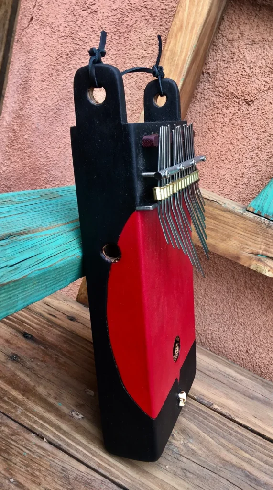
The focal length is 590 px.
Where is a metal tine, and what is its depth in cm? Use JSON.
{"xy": [180, 201], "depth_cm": 39.1}
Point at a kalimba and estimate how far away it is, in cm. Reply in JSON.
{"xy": [138, 256], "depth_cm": 35.7}
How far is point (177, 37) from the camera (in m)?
0.491
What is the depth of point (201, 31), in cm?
48.2
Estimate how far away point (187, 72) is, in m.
0.493
